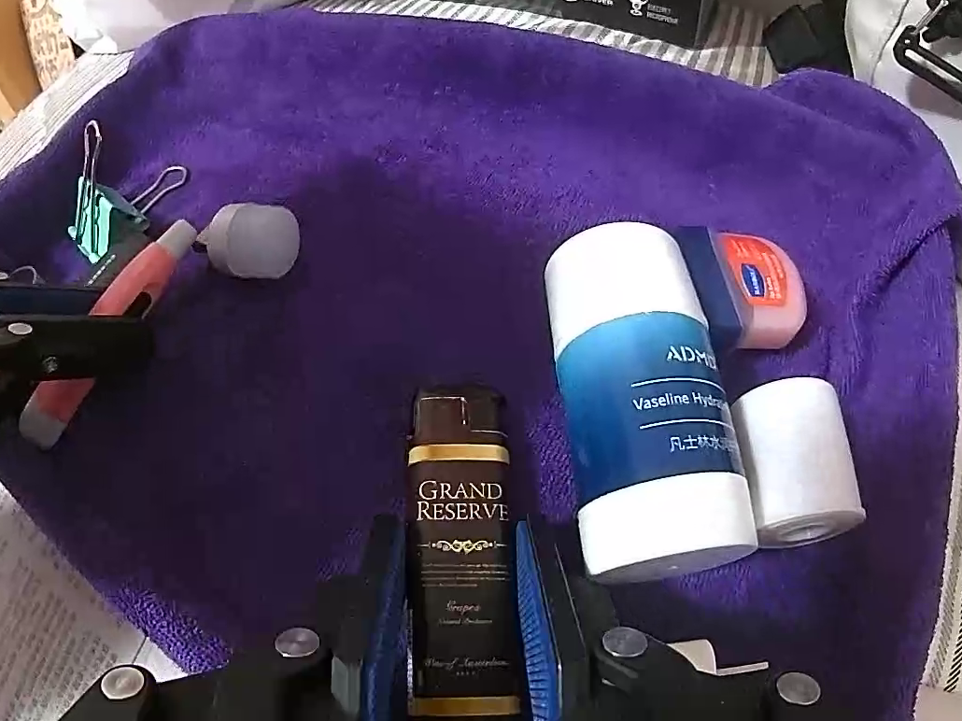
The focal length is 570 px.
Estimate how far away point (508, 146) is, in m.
0.188
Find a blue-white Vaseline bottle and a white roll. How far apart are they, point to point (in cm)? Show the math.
Blue-white Vaseline bottle: pixel (661, 487), depth ≈ 9.7 cm
White roll: pixel (790, 428), depth ≈ 10.6 cm
Offset in the image plane ≈ 3.4 cm
Depth offset = 10.6 − 9.7 = 0.9 cm
Distance = √(offset in the image plane² + depth offset²) = √(3.4² + 0.9²) = 3.5 cm
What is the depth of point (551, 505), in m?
0.131
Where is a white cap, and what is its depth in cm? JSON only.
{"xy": [609, 272], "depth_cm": 11.8}
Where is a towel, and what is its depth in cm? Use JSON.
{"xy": [438, 158], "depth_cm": 19.0}
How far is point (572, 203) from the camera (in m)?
0.174
